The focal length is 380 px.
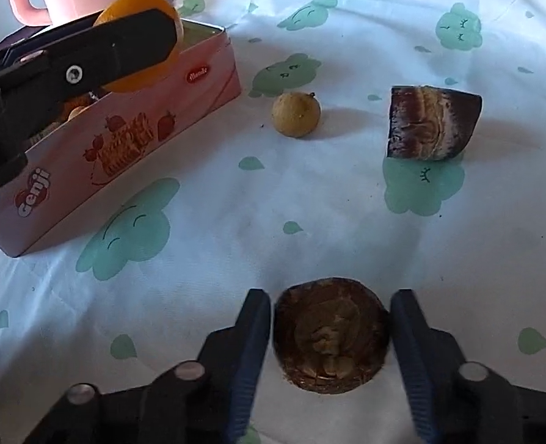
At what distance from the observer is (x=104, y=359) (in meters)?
0.139

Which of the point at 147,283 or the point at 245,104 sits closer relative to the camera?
the point at 147,283

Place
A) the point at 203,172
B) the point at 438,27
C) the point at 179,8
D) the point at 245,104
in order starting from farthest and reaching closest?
1. the point at 179,8
2. the point at 438,27
3. the point at 245,104
4. the point at 203,172

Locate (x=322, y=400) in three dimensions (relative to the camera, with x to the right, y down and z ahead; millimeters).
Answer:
(15, 61, 116)

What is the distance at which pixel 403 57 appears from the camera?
249 millimetres

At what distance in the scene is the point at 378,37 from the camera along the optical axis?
0.275m

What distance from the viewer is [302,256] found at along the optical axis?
0.514ft

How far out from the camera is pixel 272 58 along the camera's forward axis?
0.281 metres

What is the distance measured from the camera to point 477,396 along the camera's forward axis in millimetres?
63

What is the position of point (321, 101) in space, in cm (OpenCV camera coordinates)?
(3.0, -7.7, 22.8)

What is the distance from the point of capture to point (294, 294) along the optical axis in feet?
0.385

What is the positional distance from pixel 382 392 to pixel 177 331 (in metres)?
0.081

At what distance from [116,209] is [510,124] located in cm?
23.3

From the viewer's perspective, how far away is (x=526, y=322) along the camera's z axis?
115mm

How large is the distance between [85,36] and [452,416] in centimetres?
13.2

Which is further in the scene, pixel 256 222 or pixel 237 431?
pixel 256 222

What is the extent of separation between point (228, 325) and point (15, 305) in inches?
4.96
